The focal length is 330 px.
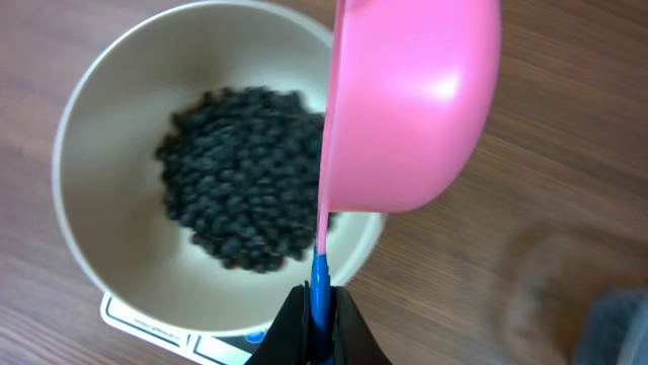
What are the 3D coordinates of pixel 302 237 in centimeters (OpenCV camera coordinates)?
(-1.2, 3.6, 21.0)

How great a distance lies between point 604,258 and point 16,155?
477 millimetres

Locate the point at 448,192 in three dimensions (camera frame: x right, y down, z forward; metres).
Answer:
(0.099, 0.008, 0.255)

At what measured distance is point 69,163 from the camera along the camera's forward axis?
6.56 inches

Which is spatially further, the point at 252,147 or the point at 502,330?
the point at 502,330

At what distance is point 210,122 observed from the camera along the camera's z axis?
8.60 inches

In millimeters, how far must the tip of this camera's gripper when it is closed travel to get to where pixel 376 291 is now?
170

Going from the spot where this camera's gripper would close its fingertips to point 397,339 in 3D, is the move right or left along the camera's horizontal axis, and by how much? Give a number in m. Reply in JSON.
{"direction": "right", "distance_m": 0.059}

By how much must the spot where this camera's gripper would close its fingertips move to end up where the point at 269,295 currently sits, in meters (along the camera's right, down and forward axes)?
(-0.028, 0.028, 0.087)

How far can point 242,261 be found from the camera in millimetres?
210

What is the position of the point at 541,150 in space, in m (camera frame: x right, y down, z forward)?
(0.173, -0.024, 0.255)

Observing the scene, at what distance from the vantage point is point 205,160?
0.212m

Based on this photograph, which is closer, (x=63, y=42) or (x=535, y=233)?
(x=535, y=233)

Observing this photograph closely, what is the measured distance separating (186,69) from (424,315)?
0.785 ft

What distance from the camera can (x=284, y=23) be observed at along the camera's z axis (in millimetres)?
170

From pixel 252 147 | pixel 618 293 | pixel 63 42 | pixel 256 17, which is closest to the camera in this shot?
pixel 256 17

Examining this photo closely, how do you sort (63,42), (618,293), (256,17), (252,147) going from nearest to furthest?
1. (256,17)
2. (252,147)
3. (618,293)
4. (63,42)

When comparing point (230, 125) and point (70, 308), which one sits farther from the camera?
point (70, 308)

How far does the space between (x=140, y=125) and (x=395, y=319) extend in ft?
0.736

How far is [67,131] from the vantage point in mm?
165

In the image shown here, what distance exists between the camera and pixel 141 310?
0.509 feet

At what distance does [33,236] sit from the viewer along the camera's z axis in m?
0.265

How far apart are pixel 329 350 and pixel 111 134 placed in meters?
0.177

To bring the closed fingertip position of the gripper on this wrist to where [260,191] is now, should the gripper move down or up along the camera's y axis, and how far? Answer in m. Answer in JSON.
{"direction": "up", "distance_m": 0.029}

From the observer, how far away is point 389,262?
253mm

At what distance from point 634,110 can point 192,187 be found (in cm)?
33.7

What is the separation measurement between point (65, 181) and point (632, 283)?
0.380m
